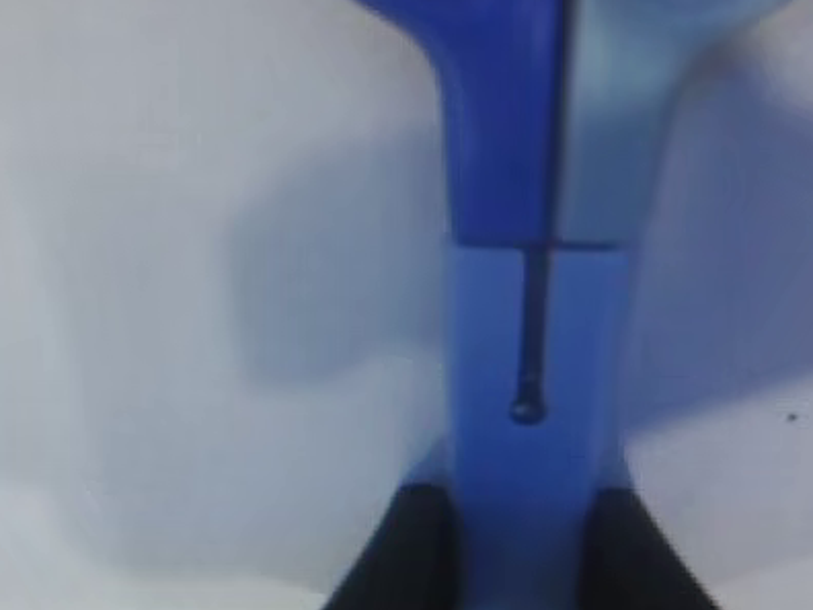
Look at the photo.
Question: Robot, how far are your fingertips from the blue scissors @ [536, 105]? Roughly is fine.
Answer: Roughly 57 millimeters

